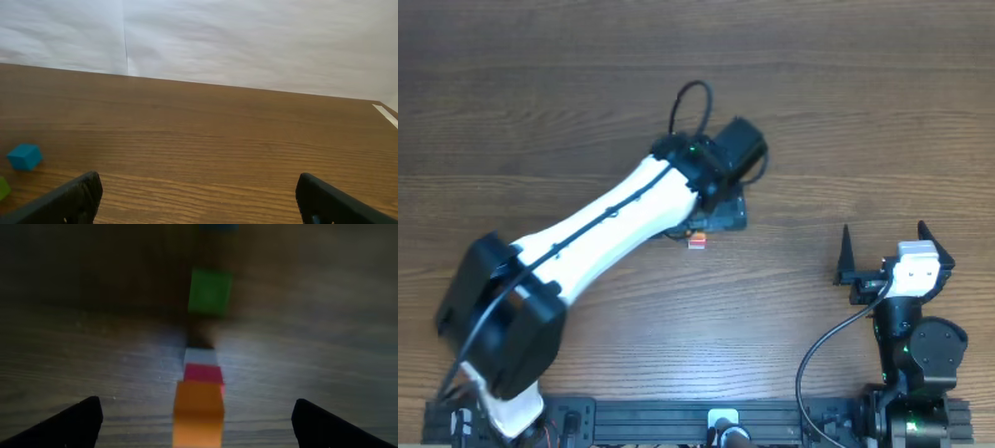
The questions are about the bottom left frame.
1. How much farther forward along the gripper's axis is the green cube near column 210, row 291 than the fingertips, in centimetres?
The green cube near column 210, row 291: 6.0cm.
